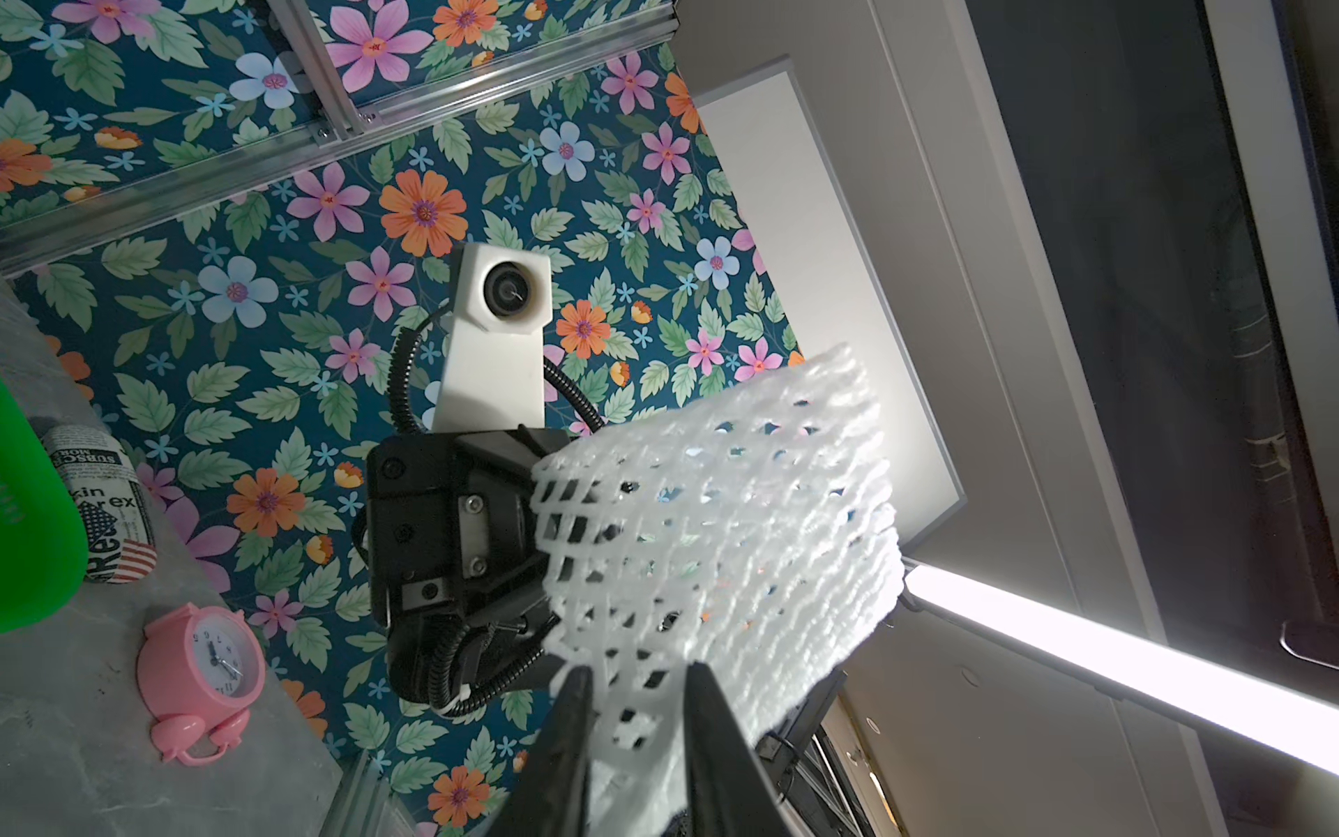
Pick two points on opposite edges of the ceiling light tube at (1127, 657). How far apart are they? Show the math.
Actual span ≈ 6.4 cm
Endpoints: (1118, 684), (1135, 636)
Apparent span = √((1135 - 1118)² + (684 - 636)²) = 51 px
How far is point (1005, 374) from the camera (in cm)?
171.9
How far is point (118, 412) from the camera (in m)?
0.591
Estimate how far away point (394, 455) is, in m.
0.168
